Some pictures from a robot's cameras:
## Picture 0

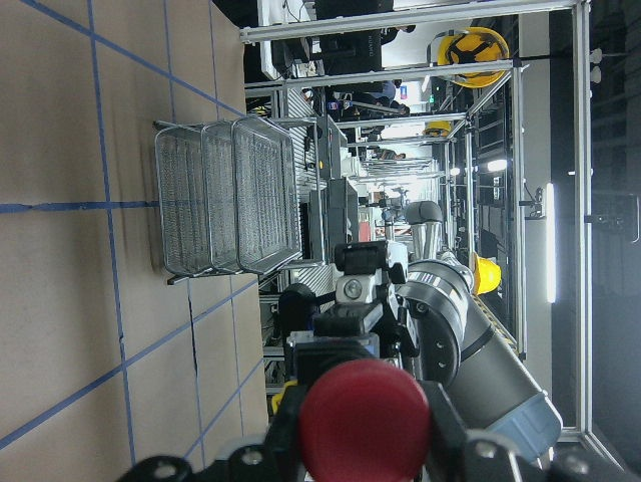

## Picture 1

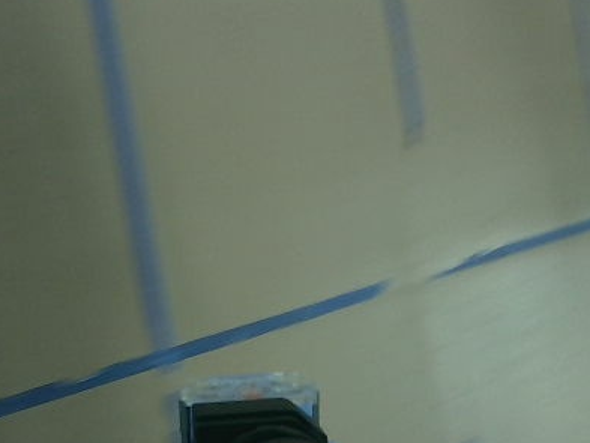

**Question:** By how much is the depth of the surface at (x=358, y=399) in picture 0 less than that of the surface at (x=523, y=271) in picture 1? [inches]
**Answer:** 16.3 inches.

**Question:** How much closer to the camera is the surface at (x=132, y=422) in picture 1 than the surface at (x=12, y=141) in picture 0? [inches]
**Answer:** 4.4 inches.

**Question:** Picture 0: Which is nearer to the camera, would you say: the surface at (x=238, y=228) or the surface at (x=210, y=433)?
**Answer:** The surface at (x=238, y=228).

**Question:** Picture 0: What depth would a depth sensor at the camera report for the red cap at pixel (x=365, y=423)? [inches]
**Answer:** 4.8 inches.

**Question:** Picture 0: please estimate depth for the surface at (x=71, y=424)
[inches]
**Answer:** 22.1 inches.

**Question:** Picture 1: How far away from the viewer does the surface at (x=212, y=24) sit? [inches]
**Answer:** 17.0 inches.

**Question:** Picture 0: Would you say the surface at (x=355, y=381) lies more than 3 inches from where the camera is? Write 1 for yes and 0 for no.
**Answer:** 1

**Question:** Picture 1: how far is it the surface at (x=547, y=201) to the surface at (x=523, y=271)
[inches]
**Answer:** 2.3 inches.

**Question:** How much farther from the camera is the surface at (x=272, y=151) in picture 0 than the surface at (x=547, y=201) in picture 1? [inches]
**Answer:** 15.4 inches.

